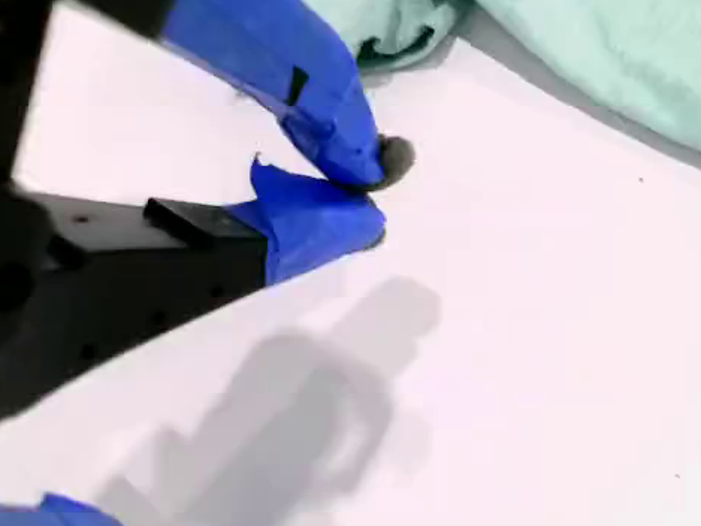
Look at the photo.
### Estimate the depth separation of the spot at pixel (148, 401) relative to the spot at pixel (586, 195). Tell me briefly.
About 2.7 centimetres further away.

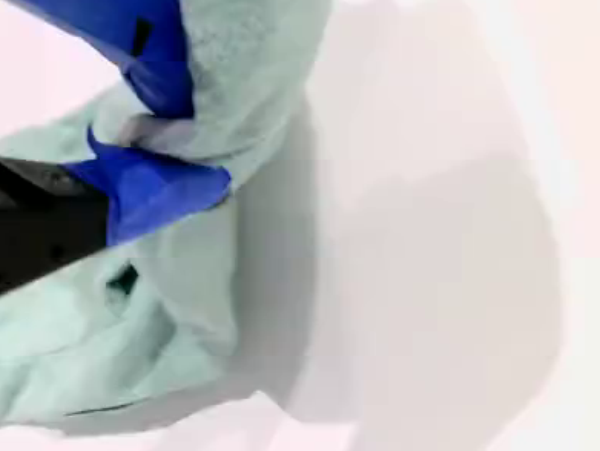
### Estimate the depth separation of the spot at pixel (300, 319) relative to the spot at pixel (533, 345). Tell me briefly.
About 3.1 centimetres further away.

